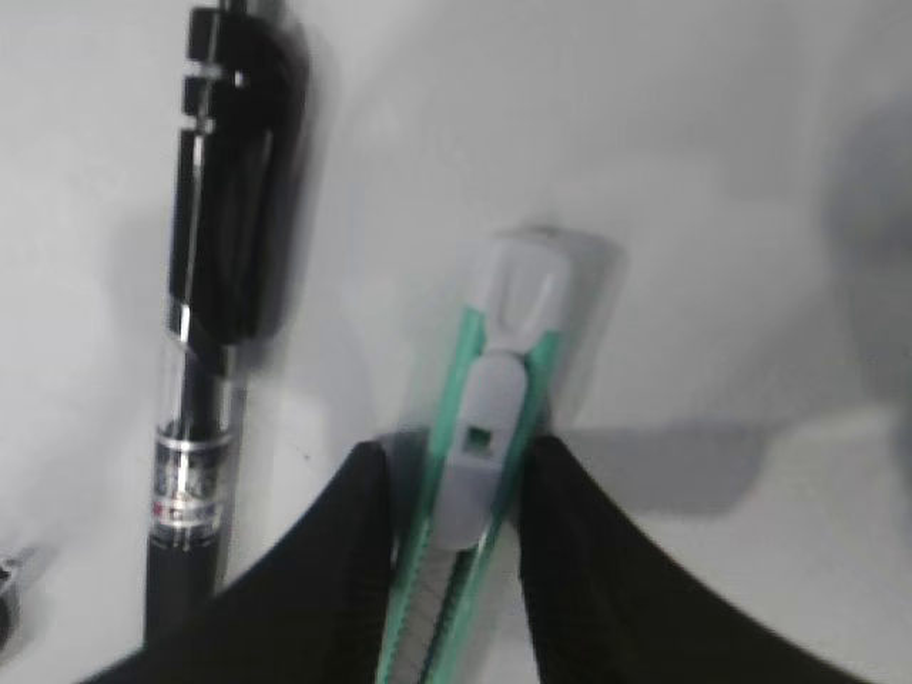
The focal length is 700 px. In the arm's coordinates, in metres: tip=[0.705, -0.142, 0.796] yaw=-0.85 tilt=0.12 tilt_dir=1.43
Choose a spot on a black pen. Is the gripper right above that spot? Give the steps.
Black pen: at (214, 327)
Going straight down, the gripper lands at: (452, 462)
Gap right in the picture ≈ -0.035 m
Gap up in the picture ≈ 0.027 m
Picture right, in the arm's axes = (cos(yaw), sin(yaw)) = (cos(-0.85), sin(-0.85)) = (0.660, -0.751)
Picture up, in the arm's axes = (-sin(yaw), cos(yaw)) = (0.751, 0.660)
Move = gap right × picture right + gap up × picture up = -0.035 × (0.660, -0.751) + 0.027 × (0.751, 0.660) = (-0.003, 0.044) m
Target = tip + move = (0.705, -0.142) + (-0.003, 0.044) = (0.702, -0.098) m
Distance to move = √((-0.003)² + 0.044²) = 0.044 m
Lined up (within 0.02 m)? 0.044 ≥ 0.02, so no
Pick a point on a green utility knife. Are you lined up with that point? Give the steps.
Green utility knife: at (478, 486)
Going straight down, the gripper lands at: (452, 462)
Gap right in the picture ≈ 0.005 m
Gap up in the picture ≈ 0.005 m (measured in the arm's xy plane; from this camera angle, the point appears below the landing spot)
Picture right, in the arm's axes = (cos(yaw), sin(yaw)) = (cos(-0.85), sin(-0.85)) = (0.660, -0.751)
Picture up, in the arm's axes = (-sin(yaw), cos(yaw)) = (0.751, 0.660)
Move = gap right × picture right + gap up × picture up = 0.005 × (0.660, -0.751) + 0.005 × (0.751, 0.660) = (0.007, 0.000) m
Target = tip + move = (0.705, -0.142) + (0.007, 0.000) = (0.712, -0.142) m
Distance to move = √(0.007² + 0.000²) = 0.007 m
Lined up (within 0.02 m)? 0.007 < 0.02, so yes
